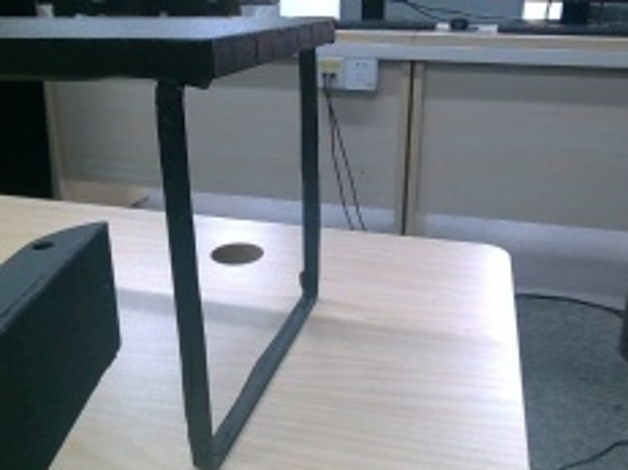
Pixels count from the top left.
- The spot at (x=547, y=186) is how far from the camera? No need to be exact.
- About 189 cm.
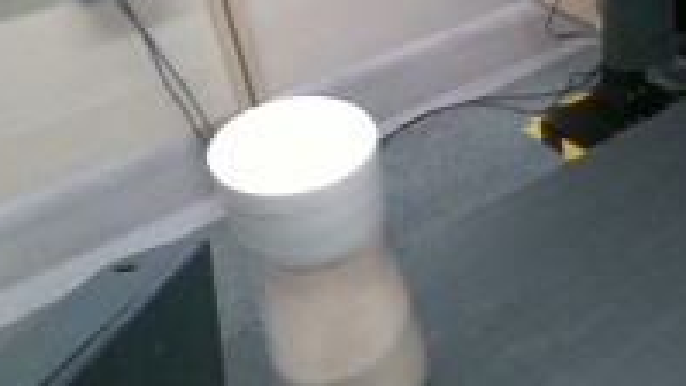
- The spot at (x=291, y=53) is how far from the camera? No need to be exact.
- About 205 cm.
